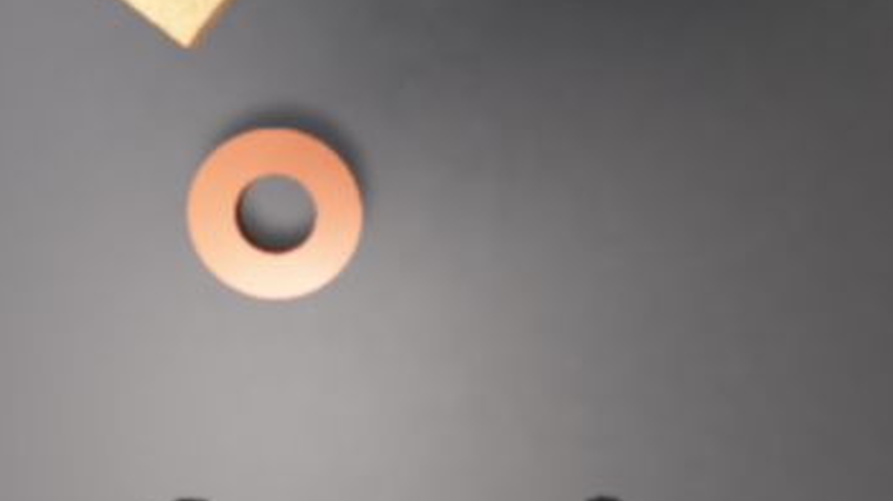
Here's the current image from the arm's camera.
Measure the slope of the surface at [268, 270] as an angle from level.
0°

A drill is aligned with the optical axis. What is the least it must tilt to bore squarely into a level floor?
9°

